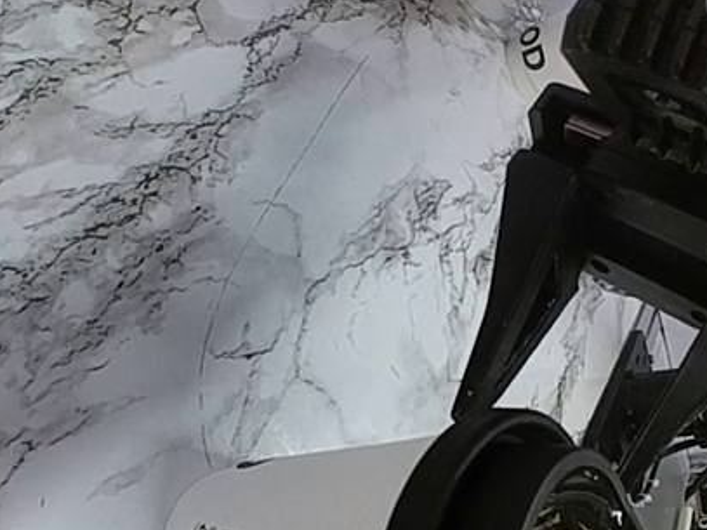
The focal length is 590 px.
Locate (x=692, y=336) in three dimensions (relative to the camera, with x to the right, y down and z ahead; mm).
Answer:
(401, 81, 612)

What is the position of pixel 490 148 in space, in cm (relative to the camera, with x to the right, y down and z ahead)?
(8.9, -7.7, 37.4)

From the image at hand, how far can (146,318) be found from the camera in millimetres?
179

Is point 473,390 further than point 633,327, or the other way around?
point 633,327

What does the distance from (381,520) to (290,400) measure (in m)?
0.110

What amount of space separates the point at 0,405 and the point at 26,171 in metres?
0.067

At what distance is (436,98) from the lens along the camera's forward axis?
0.336 m

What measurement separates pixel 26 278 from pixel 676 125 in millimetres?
169

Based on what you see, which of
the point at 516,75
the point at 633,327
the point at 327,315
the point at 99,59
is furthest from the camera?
the point at 633,327

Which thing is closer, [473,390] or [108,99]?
[473,390]

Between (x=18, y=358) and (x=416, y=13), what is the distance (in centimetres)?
29.4

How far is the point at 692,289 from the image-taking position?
16.4 centimetres

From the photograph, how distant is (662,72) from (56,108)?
0.168 m

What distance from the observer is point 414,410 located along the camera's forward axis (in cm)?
26.5

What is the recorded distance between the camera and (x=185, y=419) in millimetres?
181

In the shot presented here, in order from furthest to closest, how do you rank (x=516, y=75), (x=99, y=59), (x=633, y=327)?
(x=633, y=327)
(x=516, y=75)
(x=99, y=59)

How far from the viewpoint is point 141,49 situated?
0.637 feet

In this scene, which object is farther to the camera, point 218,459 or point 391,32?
point 391,32

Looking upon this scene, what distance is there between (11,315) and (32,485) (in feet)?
0.154

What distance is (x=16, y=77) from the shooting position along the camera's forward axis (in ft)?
0.517

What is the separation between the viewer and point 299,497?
13.4 centimetres

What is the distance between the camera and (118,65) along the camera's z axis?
18.6 centimetres

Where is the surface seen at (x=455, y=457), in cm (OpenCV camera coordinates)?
(1.8, 3.5, 10.2)
